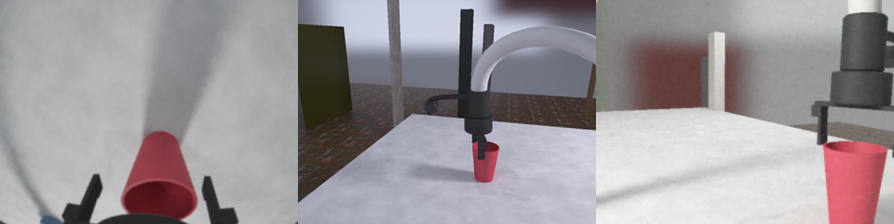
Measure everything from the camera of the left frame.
Relative to the cup at column 159, row 167, the spot at pixel column 128, row 41 is further back by 0.04 metres.
The offset in depth of the spot at pixel column 235, row 141 relative to the spot at pixel column 184, row 56 is 0.04 metres.
Checking the spot at pixel column 45, row 152 against the spot at pixel column 101, row 58, the one with less depth is the spot at pixel column 101, row 58.
From the camera's viewpoint, the closer of the spot at pixel column 0, row 125 and the spot at pixel column 118, row 57 is the spot at pixel column 118, row 57.
Taking depth into account, the spot at pixel column 118, row 57 and the cup at column 159, row 167 are 0.13 metres apart.
The distance separating the spot at pixel column 45, row 152 and the spot at pixel column 0, row 125 is roughly 0.12 metres.
Between the spot at pixel column 101, row 58 and the spot at pixel column 184, row 56, the distance is 0.10 metres.
